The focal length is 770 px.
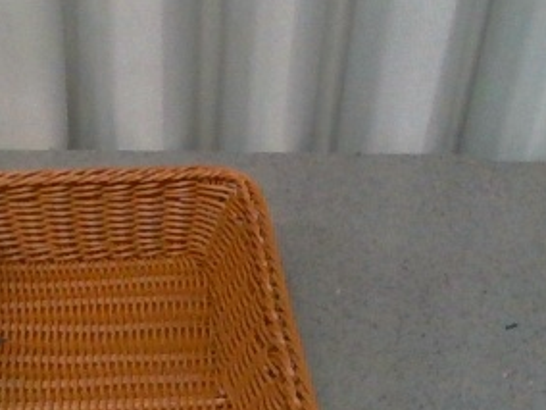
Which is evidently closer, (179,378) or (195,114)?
(179,378)

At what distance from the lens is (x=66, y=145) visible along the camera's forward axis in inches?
27.75

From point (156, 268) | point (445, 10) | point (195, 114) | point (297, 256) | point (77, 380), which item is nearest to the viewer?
point (77, 380)

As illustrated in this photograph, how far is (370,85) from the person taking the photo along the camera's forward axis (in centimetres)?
70.7

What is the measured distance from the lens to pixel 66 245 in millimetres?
534

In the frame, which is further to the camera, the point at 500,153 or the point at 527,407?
the point at 500,153

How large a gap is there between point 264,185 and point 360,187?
0.270 feet

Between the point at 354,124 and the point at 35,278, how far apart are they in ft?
1.142

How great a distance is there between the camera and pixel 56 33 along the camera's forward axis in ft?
2.097

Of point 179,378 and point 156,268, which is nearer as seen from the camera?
point 179,378

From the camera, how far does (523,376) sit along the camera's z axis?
0.494 m

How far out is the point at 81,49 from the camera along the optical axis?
661mm

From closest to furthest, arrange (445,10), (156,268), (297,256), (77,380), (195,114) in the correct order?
1. (77,380)
2. (156,268)
3. (297,256)
4. (445,10)
5. (195,114)

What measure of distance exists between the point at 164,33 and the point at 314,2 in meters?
0.129

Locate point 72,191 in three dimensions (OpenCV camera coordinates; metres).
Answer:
(-0.141, -0.009, 0.525)

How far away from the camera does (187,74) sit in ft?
2.247

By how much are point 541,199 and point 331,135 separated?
191 millimetres

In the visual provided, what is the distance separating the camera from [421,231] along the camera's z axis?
2.040 ft

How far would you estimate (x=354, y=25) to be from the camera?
0.686 m

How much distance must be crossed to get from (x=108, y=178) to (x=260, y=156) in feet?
0.691

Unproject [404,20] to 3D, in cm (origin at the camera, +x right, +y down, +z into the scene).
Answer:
(11.1, -15.8, 66.9)

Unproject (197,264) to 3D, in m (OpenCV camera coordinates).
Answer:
(-0.054, 0.042, 0.544)

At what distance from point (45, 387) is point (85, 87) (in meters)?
0.332
